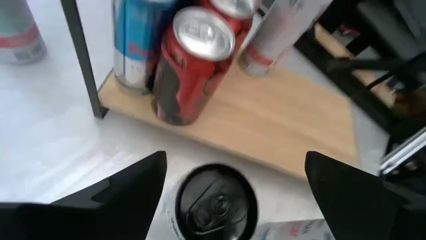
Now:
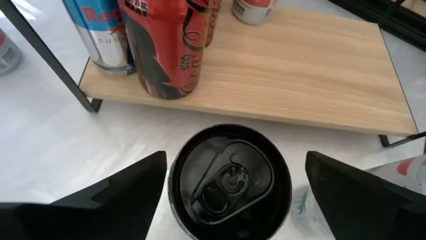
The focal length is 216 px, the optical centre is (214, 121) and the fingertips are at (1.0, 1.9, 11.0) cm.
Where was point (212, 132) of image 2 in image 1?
[211, 166]
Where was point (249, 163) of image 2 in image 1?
[233, 196]
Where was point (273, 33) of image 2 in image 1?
[268, 87]
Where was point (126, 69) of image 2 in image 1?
[142, 90]
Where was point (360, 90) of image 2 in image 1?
[325, 149]
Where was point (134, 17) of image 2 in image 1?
[171, 64]
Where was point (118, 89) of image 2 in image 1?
[130, 105]
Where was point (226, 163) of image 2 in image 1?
[216, 191]
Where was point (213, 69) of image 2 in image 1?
[213, 106]
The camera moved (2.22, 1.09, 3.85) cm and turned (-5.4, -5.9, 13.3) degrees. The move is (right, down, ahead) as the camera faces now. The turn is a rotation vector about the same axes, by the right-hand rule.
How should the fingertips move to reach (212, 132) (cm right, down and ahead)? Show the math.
Same point in image 1: (211, 166)
Lens distortion: small
With the camera's turn undone = (211, 166) rotated by (5.4, 5.9, -13.3) degrees = (241, 142)
Shift in x = 241 - 212 = 29 px
Pixels from centre = 241 - 214 = 27 px
Depth = (focal length * move right - pixels from centre * move ahead) / shift = (216 * 2.22 - 27 * 3.85) / 29 = (479.52 - 103.95) / 29 = 375.57 / 29 = 13.0 cm
Right of the camera = (x - centre x) * depth / focal length = (212 - 214) * 13.0 / 216 = -0.1 cm
Down from the camera = (y - centre y) * depth / focal length = (132 - 121) * 13.0 / 216 = 0.7 cm
Offset = (right, down, depth) - fingertips = (-0.1, 0.7, 13.0) - (1.0, 1.9, 11.0) = (-1.1, -1.2, 2.0) cm
Between the fingers? no
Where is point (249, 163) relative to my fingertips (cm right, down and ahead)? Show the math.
Same point in image 1: (233, 196)
Lens distortion: small
With the camera's turn undone = (233, 196) rotated by (5.4, 5.9, -13.3) degrees = (269, 166)
Shift in x = 269 - 249 = 20 px
Pixels from centre = 269 - 214 = 55 px
Depth = (focal length * move right - pixels from centre * move ahead) / shift = (216 * 2.22 - 55 * 3.85) / 20 = (479.52 - 211.75) / 20 = 267.77 / 20 = 13.4 cm
Right of the camera = (x - centre x) * depth / focal length = (249 - 214) * 13.4 / 216 = 2.2 cm
Down from the camera = (y - centre y) * depth / focal length = (163 - 121) * 13.4 / 216 = 2.6 cm
Offset = (right, down, depth) - fingertips = (2.2, 2.6, 13.4) - (1.0, 1.9, 11.0) = (1.2, 0.7, 2.4) cm
Between the fingers? no
